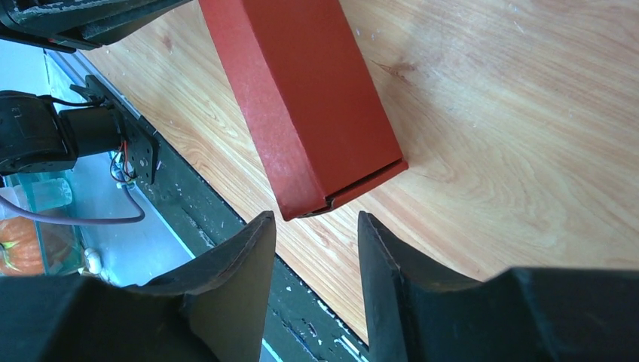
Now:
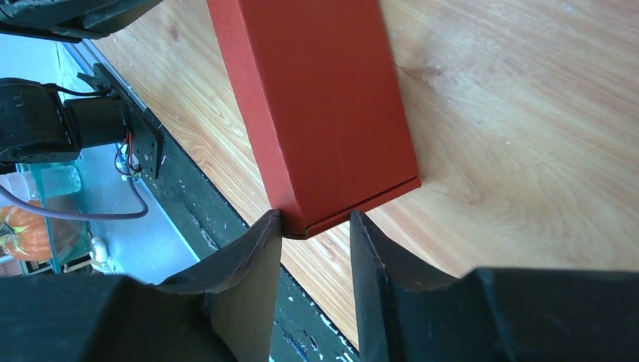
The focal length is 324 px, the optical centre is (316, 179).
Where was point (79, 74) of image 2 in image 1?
[71, 85]
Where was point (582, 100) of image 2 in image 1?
[532, 85]
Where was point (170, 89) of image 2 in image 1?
[164, 96]
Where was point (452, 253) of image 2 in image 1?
[434, 228]
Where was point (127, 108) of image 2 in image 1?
[121, 116]
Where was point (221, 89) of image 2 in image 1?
[215, 93]
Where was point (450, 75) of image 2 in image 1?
[423, 70]
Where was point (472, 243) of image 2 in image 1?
[450, 218]
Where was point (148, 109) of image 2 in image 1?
[142, 117]
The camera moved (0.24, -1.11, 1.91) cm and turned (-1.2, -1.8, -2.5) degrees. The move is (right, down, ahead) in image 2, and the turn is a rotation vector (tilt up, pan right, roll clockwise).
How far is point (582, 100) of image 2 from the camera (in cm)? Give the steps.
In image 1: (532, 85)
Lens distortion: small
With the camera's turn undone = (532, 85) rotated by (1.2, 1.8, 2.5) degrees = (553, 85)
Shift in x = 553 - 582 = -29 px
Pixels from centre = 553 - 316 = 237 px
Depth = (focal length * move right - pixels from centre * move ahead) / shift = (324 * 0.24 - 237 * 1.91) / (-29) = (77.76 - 452.67) / (-29) = -374.91 / (-29) = 12.9 cm
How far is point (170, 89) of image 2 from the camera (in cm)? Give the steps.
In image 1: (164, 96)
Lens distortion: small
With the camera's turn undone = (164, 96) rotated by (1.2, 1.8, 2.5) degrees = (179, 84)
Shift in x = 179 - 170 = 9 px, too small to triangulate
Depth: about 35.0 cm
